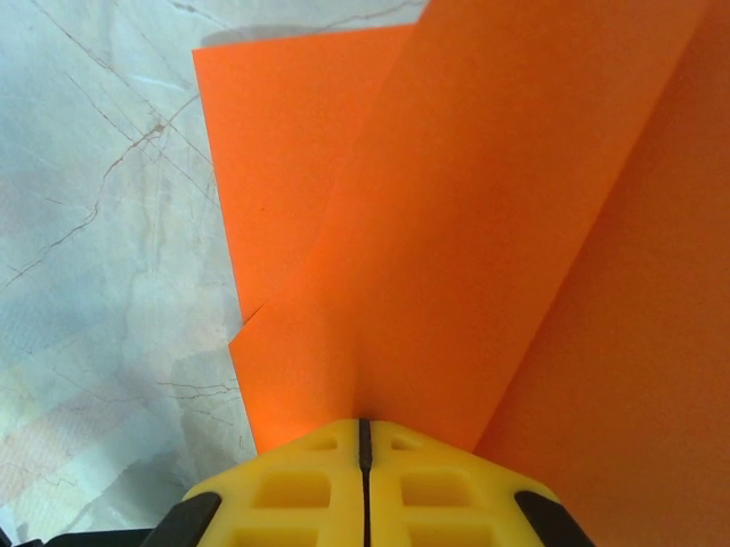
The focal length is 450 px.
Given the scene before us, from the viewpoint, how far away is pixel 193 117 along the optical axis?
0.084 meters

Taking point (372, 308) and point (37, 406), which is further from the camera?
point (37, 406)

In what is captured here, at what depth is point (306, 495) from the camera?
0.238 ft

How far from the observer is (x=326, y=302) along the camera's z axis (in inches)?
3.29

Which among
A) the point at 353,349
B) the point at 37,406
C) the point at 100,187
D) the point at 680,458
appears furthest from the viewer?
the point at 37,406

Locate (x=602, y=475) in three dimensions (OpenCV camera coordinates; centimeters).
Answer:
(3.9, 3.2, 7.0)

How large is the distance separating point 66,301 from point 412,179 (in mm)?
124

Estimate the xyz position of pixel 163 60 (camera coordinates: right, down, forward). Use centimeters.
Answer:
(-3.6, -4.0, 8.2)

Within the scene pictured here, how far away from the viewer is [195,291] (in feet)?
0.342

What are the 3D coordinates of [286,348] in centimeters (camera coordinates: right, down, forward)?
(-1.5, 1.5, 9.3)

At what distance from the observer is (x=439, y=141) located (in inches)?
2.47

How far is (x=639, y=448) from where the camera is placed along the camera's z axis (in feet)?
0.216

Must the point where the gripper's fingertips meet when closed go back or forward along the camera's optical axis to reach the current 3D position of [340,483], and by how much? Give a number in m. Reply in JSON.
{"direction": "back", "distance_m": 0.027}

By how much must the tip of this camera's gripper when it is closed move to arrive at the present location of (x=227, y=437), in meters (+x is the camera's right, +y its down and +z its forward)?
(-0.038, 0.009, 0.029)

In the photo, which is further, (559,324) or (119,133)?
(119,133)

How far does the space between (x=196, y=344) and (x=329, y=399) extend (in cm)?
4.0

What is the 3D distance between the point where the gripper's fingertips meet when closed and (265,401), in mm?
27

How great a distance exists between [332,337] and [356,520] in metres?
0.035

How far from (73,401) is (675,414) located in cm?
18.6

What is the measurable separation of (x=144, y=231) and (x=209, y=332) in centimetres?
2.8

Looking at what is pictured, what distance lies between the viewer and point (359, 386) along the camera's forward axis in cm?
8.8

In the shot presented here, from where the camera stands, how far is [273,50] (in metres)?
0.070

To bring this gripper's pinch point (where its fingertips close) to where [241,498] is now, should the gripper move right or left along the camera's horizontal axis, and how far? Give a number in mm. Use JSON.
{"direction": "left", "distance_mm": 18}

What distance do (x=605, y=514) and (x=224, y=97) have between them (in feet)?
0.314

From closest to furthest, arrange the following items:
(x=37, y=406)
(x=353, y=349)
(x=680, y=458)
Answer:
(x=680, y=458) → (x=353, y=349) → (x=37, y=406)

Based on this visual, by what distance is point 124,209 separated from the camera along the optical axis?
0.105 m
